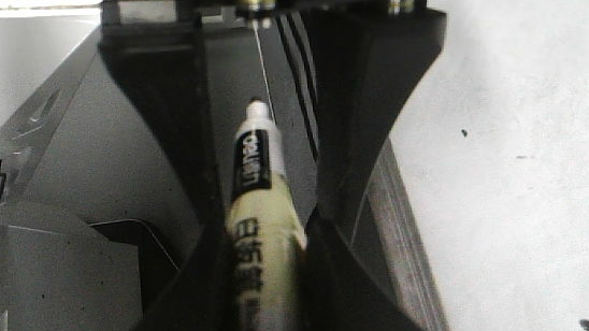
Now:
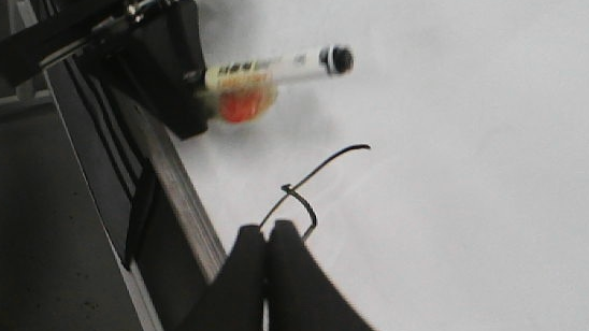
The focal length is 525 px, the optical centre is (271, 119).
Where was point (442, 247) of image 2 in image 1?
out of view
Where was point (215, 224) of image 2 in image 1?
[455, 314]
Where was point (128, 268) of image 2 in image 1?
hidden
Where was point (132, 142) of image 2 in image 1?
hidden
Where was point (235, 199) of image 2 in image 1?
[494, 290]
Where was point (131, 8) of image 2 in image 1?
moved
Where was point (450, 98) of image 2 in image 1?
out of view
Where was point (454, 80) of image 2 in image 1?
out of view
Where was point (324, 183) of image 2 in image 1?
out of view
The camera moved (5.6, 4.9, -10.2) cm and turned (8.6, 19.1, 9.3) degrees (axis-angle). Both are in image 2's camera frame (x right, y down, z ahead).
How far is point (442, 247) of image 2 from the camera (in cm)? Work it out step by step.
Same point in image 1: out of view, so can't triangulate
Depth ≈ 28.4 cm
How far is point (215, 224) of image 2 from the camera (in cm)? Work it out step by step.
Same point in image 1: (455, 314)
Lens distortion: small
With the camera's turn undone = (455, 314) rotated by (-8.6, -19.1, -9.3) degrees = (314, 374)
Disparity in y = 374 - 224 = 150 px
Pixels from centre = 374 - 119 = 255 px
Depth = (focal length · move down - pixels from centre · move ahead) / disparity = (525 · 4.9 - 255 · (-10.2)) / 150 = (2572.5 - (-2601)) / 150 = 5173.5 / 150 = 34.5 cm
